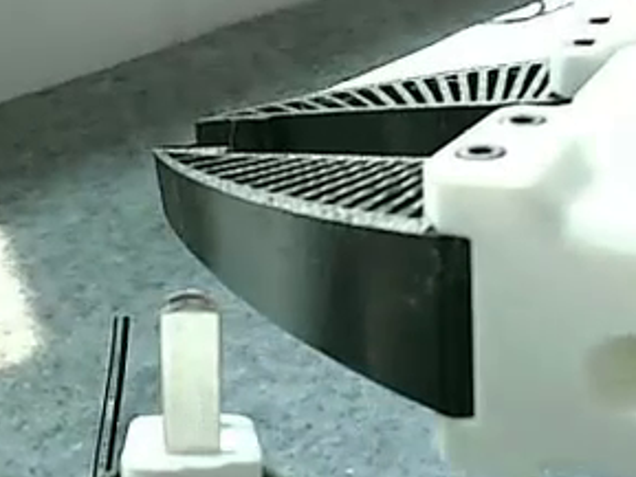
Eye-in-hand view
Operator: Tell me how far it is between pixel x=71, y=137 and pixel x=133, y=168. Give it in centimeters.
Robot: 4.7 cm
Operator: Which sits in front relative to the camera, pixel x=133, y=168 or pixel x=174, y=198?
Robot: Pixel x=174, y=198
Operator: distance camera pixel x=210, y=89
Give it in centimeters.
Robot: 54.3 cm
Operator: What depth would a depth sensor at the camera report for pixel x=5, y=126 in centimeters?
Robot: 49.8 cm
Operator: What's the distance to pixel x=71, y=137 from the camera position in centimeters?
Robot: 48.8 cm
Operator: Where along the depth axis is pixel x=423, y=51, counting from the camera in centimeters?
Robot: 58.7 cm
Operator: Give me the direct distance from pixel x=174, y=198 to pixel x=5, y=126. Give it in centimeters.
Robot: 37.2 cm
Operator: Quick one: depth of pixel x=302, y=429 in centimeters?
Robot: 31.0 cm
